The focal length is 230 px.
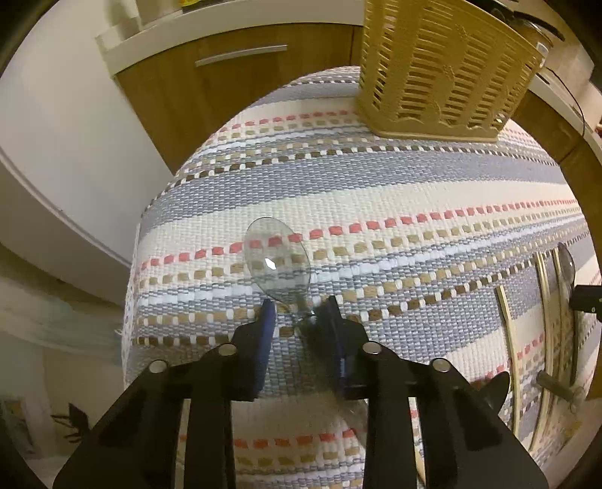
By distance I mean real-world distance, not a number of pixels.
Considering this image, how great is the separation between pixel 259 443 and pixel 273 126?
0.241m

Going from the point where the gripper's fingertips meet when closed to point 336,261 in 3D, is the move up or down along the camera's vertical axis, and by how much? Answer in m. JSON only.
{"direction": "up", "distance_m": 0.027}

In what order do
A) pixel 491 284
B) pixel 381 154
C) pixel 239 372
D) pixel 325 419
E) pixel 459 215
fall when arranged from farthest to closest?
pixel 381 154 → pixel 459 215 → pixel 491 284 → pixel 325 419 → pixel 239 372

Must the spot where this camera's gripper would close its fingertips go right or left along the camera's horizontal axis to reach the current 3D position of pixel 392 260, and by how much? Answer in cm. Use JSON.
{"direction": "right", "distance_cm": 5.8}

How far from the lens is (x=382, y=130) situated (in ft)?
0.570

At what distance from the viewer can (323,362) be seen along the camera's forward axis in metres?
0.119

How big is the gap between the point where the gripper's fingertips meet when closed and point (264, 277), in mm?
29

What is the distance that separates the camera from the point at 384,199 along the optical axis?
6.11 inches

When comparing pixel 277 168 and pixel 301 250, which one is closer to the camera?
pixel 301 250

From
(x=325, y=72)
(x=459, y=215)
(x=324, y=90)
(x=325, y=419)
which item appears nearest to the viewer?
(x=325, y=419)

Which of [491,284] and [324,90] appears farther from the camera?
[324,90]

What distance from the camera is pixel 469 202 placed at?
0.152m

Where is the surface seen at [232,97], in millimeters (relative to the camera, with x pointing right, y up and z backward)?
(-118, 261, -323)

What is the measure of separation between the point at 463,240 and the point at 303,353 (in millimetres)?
137

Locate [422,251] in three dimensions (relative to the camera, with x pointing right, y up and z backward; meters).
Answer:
(0.081, -0.001, -0.140)

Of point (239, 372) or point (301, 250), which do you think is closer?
point (239, 372)

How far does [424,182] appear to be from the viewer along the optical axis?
6.30 inches

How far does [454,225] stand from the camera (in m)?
0.145

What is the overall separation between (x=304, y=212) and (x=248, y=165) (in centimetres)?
6.2

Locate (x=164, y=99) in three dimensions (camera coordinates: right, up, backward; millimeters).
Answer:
(-240, 263, -289)

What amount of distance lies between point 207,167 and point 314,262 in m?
0.118

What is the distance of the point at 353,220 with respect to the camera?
149 mm

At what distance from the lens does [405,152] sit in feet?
0.561

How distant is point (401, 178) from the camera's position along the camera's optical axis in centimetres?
16.1

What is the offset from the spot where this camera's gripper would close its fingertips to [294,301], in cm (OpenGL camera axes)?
(-0.4, 0.5, -0.1)

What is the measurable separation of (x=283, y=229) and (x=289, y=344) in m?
0.071

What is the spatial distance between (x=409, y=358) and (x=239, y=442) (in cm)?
11.6
